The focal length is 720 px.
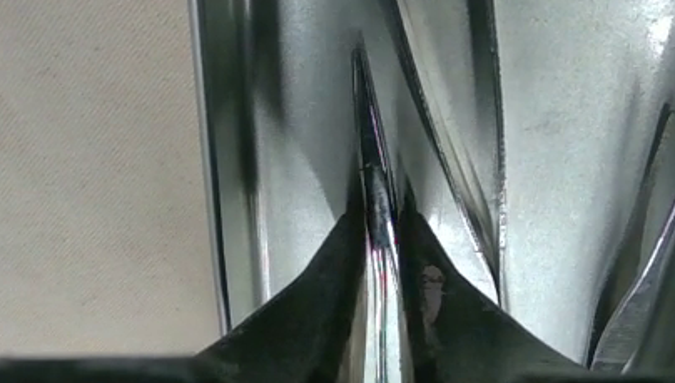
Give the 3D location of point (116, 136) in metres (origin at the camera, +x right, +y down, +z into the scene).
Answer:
(-0.042, -0.011, 0.141)

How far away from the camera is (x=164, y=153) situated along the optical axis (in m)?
0.143

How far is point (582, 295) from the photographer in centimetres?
15.8

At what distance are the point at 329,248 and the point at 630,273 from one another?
0.072 metres

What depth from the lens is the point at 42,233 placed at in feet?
0.519

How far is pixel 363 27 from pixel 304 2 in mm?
11

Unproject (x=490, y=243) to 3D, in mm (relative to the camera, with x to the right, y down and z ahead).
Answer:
(32, 11, 151)

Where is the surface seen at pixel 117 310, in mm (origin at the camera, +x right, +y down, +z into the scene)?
(-50, 27, 171)

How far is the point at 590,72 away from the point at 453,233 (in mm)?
44

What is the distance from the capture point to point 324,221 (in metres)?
0.151

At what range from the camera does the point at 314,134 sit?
138 millimetres

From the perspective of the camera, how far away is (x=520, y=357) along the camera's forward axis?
78 mm

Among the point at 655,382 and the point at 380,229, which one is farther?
the point at 380,229

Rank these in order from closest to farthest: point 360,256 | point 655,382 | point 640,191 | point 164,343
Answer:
point 655,382, point 360,256, point 640,191, point 164,343

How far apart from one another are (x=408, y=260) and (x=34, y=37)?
77 millimetres

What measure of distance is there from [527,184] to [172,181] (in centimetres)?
7.0

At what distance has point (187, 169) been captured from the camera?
0.145m

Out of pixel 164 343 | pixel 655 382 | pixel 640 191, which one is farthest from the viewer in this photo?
pixel 164 343

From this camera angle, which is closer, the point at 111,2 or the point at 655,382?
the point at 655,382

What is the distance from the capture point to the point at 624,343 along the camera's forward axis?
0.543 ft

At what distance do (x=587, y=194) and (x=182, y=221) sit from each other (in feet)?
0.271

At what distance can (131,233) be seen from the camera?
0.156 meters
